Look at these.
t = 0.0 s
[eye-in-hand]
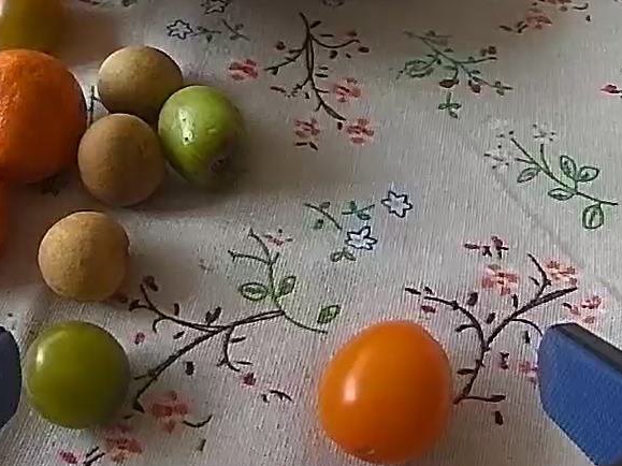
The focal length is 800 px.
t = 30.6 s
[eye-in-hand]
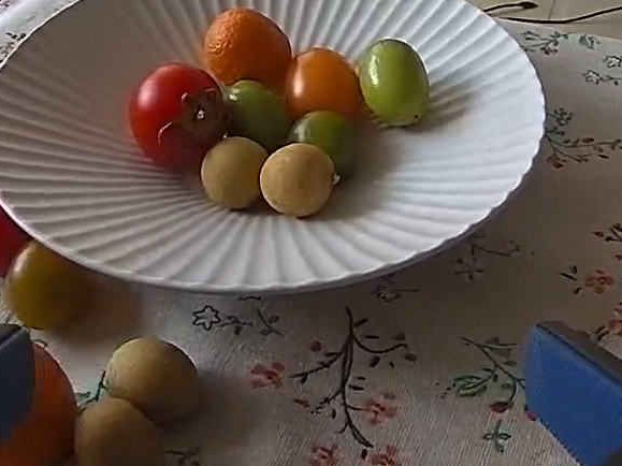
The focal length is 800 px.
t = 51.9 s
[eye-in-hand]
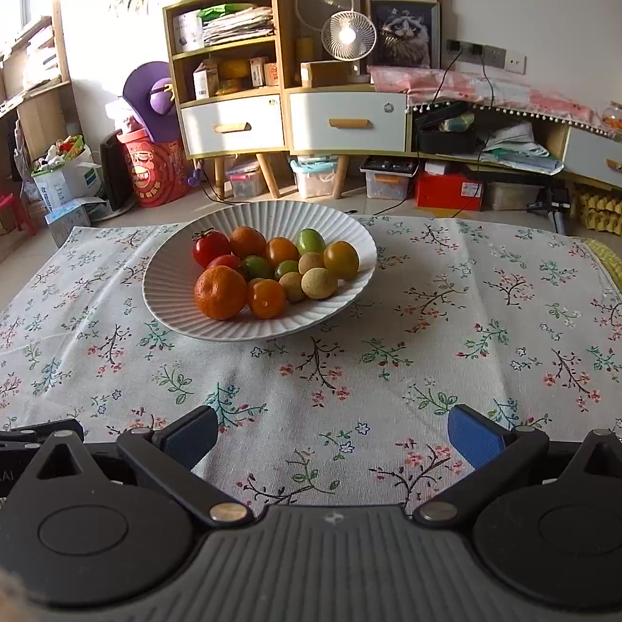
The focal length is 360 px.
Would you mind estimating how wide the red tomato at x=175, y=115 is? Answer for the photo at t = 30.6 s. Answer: The red tomato at x=175, y=115: about 3.5 centimetres.
